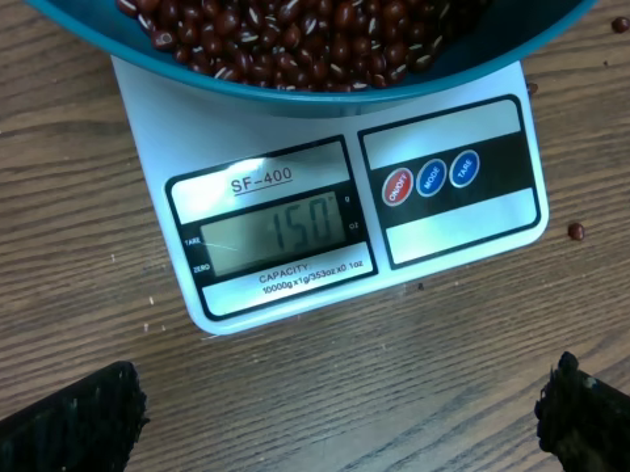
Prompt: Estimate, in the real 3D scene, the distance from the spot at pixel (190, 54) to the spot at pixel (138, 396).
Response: about 3.7 inches

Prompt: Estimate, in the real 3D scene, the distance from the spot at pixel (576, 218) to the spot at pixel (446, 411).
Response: about 4.2 inches

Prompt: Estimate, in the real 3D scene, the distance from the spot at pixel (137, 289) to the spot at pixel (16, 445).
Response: about 4.6 inches

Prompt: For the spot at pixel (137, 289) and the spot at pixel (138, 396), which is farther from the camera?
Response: the spot at pixel (137, 289)

